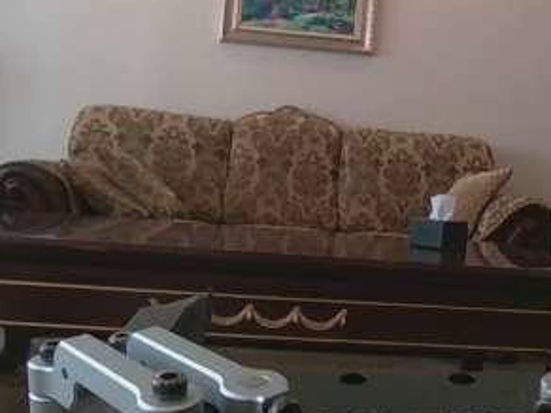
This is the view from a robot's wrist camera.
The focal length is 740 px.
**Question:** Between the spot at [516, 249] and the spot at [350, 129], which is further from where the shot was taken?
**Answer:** The spot at [350, 129]

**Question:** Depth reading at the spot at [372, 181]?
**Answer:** Roughly 11.7 ft

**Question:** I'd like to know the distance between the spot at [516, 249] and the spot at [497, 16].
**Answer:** Roughly 6.5 ft

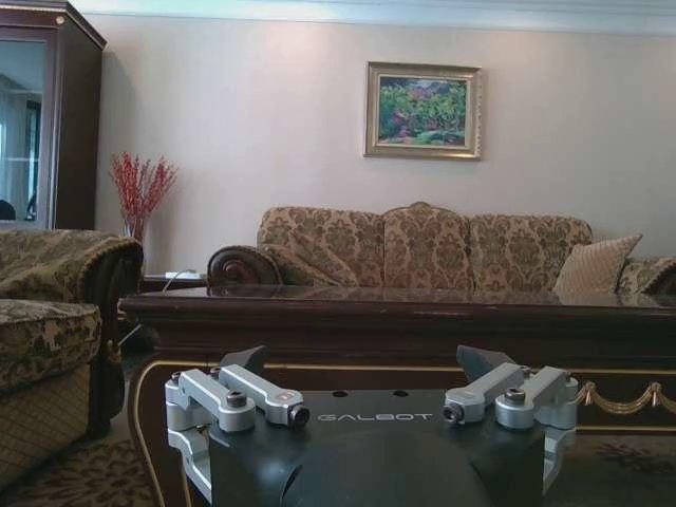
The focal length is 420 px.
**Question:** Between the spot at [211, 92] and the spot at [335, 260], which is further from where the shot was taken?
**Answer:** The spot at [211, 92]

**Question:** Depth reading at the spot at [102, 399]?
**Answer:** Roughly 4.4 ft

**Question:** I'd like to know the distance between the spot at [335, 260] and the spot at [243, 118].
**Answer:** Roughly 4.6 ft

